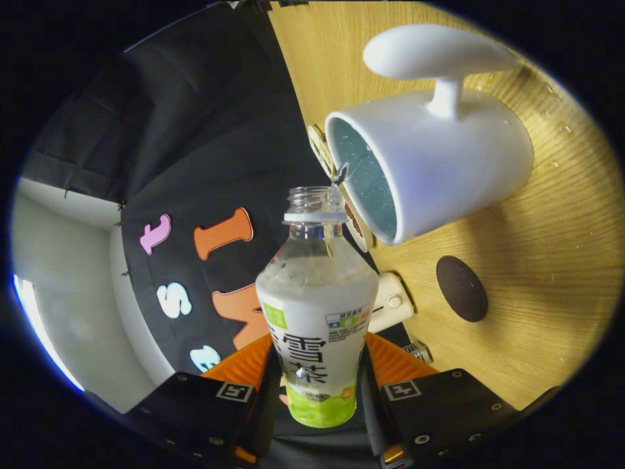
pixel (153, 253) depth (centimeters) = 94
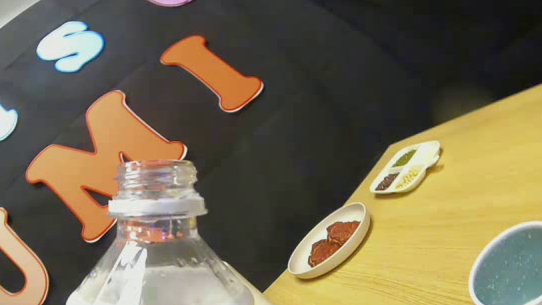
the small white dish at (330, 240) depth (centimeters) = 65
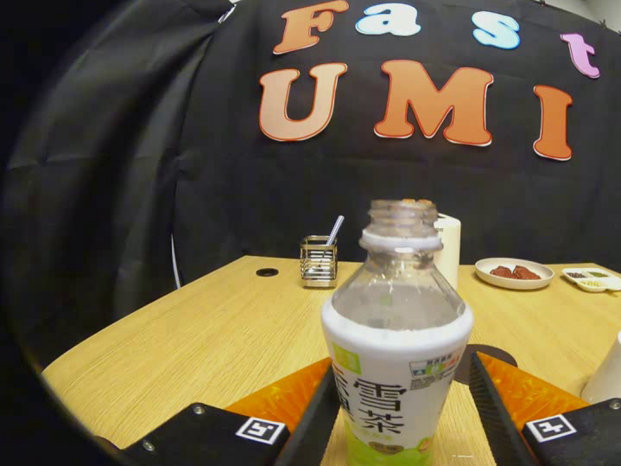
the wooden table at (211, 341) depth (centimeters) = 34
